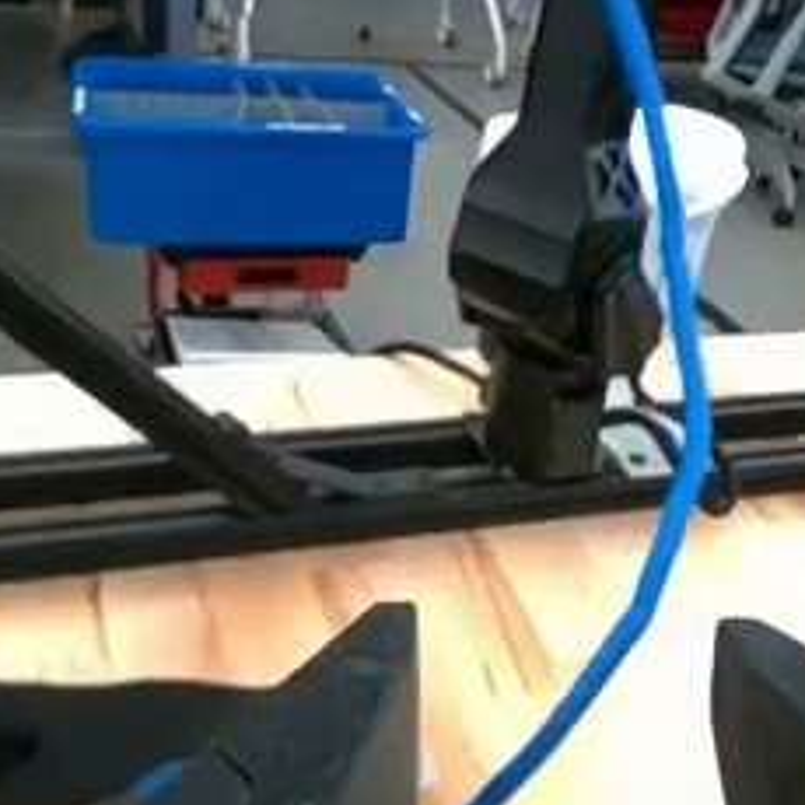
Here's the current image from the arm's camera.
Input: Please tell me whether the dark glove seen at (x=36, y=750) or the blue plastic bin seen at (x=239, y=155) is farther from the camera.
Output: the blue plastic bin
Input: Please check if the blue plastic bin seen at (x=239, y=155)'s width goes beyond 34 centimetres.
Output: yes
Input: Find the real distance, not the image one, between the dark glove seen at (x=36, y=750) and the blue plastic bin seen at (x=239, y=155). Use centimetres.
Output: 155.8 centimetres
